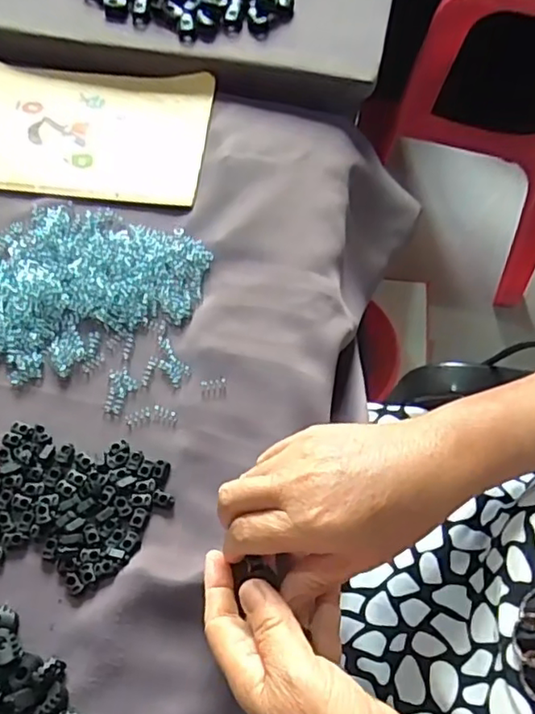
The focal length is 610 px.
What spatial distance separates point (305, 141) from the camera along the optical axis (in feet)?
1.90

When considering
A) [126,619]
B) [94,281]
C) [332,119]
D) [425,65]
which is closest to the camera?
[126,619]

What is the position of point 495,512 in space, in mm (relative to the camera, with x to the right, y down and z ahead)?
(141, 103, 382)

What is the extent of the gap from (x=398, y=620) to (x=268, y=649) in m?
0.11

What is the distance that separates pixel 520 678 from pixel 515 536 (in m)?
0.08

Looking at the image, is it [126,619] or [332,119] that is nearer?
[126,619]

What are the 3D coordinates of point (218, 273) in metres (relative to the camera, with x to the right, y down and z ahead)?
(-0.042, -0.059, 0.500)

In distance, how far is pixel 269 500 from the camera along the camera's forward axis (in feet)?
1.06

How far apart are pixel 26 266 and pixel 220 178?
179 mm

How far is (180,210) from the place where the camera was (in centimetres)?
53.6

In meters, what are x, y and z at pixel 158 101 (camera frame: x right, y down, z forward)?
(-0.105, -0.223, 0.597)

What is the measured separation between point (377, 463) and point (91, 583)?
7.70 inches

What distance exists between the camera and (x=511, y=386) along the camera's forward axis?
376 millimetres

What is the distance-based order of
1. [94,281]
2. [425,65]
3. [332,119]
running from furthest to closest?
1. [425,65]
2. [332,119]
3. [94,281]

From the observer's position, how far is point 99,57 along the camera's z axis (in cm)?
60.9

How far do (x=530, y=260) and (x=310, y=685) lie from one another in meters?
0.99

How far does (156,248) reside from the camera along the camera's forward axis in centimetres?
50.2

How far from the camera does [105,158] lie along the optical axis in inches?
22.02

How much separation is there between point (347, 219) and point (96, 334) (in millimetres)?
255

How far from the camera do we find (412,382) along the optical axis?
537mm

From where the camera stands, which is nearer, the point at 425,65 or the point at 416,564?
the point at 416,564

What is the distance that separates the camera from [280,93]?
60.4 centimetres
